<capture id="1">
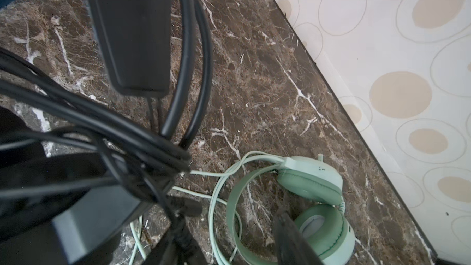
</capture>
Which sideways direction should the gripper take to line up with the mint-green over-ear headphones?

Right

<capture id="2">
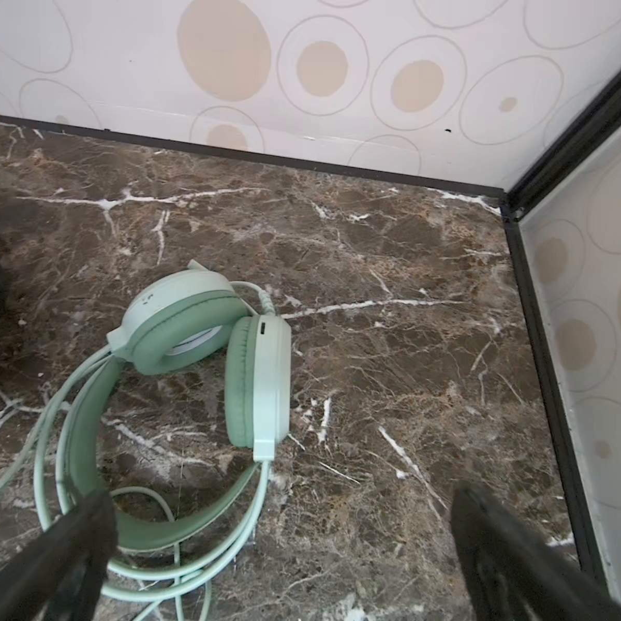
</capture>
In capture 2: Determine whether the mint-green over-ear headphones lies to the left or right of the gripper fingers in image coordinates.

Left

